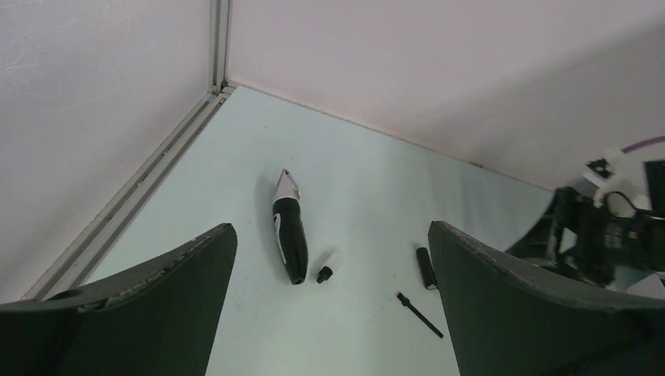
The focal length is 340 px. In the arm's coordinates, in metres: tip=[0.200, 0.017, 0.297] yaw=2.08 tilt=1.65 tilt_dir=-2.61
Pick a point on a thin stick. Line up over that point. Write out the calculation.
Thin stick: pixel (419, 314)
Spot straight below the gripper: below the image
Offset right in the image: about 0.203 m
Offset up in the image: about 0.113 m
Image right, in the arm's axes = (cos(yaw), sin(yaw)) = (cos(2.08), sin(2.08)) = (-0.487, 0.873)
Image up, in the arm's axes = (-sin(yaw), cos(yaw)) = (-0.873, -0.487)
Move = offset right * image right + offset up * image up = 0.203 * (-0.487, 0.873) + 0.113 * (-0.873, -0.487) = (-0.198, 0.122) m
Target = tip + move = (0.200, 0.017) + (-0.198, 0.122) = (0.002, 0.139) m
Length of the move = sqrt((-0.198)^2 + 0.122^2) = 0.233 m
Lined up before moving (within 0.02 m)? 0.233 >= 0.02, so no
